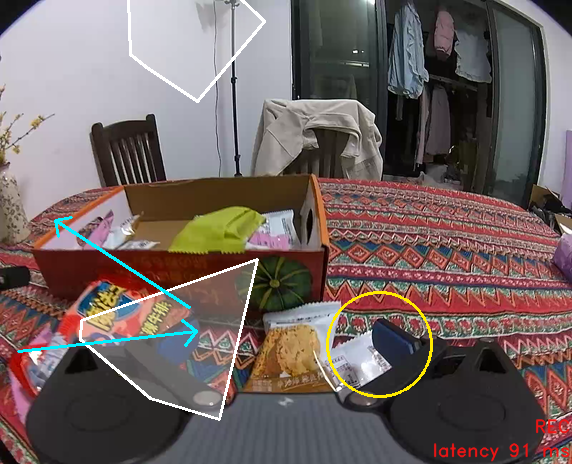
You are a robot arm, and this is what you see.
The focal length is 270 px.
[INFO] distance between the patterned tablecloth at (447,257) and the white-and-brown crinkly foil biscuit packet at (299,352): 25.8 cm
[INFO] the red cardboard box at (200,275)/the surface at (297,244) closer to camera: The red cardboard box at (200,275)
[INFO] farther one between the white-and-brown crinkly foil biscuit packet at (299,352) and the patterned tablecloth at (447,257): The patterned tablecloth
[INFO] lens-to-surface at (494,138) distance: 156.3 cm
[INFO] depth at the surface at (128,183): 91.6 cm
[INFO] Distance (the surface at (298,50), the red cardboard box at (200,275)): 196.0 cm
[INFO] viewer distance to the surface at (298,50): 146.2 cm
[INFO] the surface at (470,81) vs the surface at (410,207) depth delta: 165.2 cm
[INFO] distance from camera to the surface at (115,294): 18.0 cm
